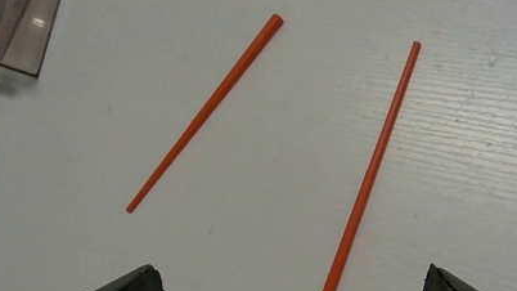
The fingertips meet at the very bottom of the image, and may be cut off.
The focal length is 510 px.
(1) Which way must you shift to be aligned with the orange chopstick near (275, 21): left or right?
Solution: left
(2) How far must you still advance to be level with the orange chopstick near (275, 21)? (Unit: m) No need to be exact.
Solution: 0.25
